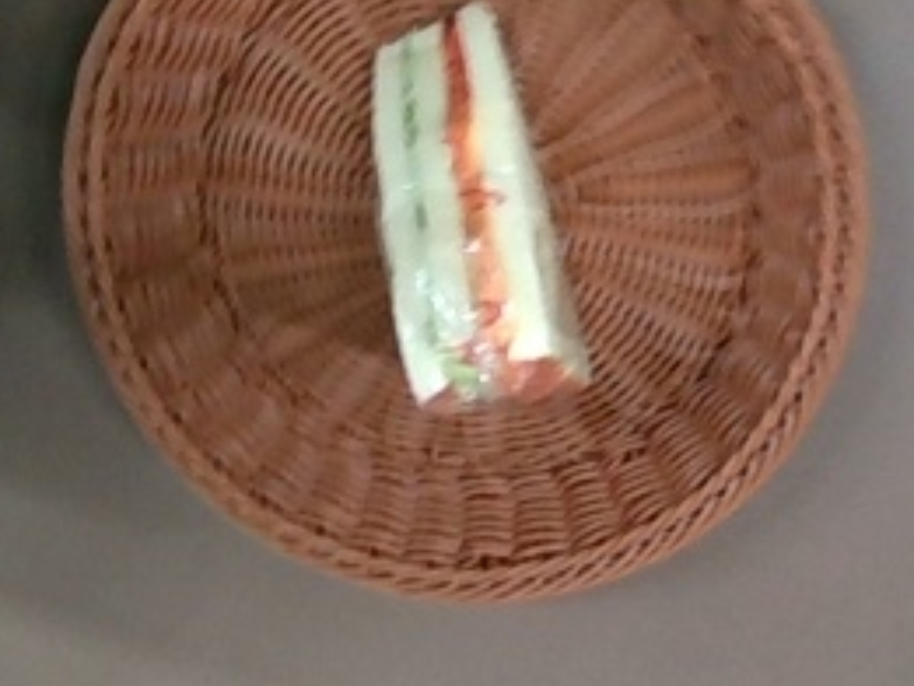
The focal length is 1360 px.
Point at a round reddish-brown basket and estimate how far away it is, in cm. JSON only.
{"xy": [677, 68], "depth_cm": 51.7}
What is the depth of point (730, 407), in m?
0.532
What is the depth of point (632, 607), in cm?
59.6
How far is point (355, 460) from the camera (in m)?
0.562
